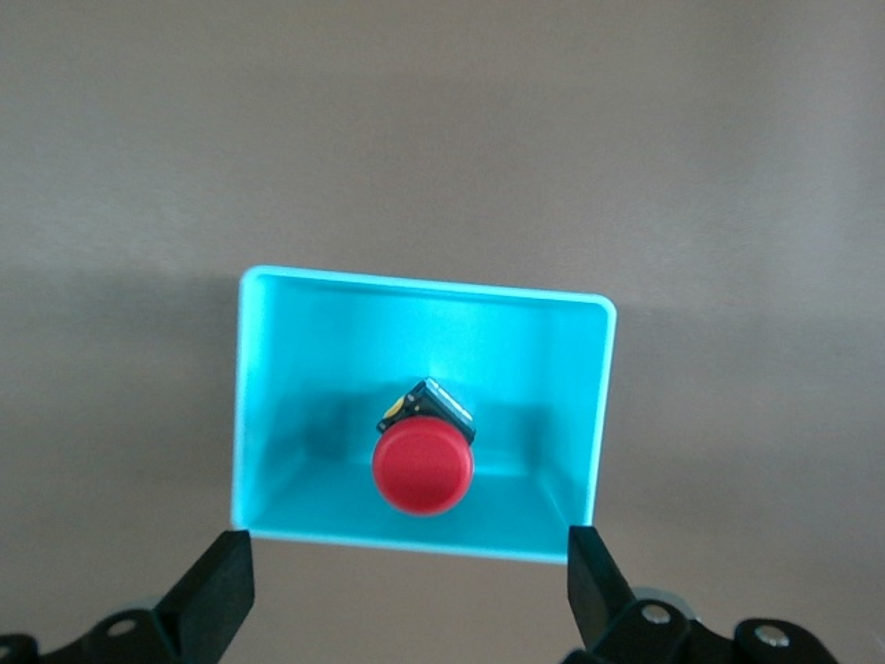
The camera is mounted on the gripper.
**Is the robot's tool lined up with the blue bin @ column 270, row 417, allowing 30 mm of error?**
No.

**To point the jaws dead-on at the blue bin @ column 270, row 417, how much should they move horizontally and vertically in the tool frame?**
7 cm left; 2 cm up.

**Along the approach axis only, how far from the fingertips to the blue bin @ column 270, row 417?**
7 cm.

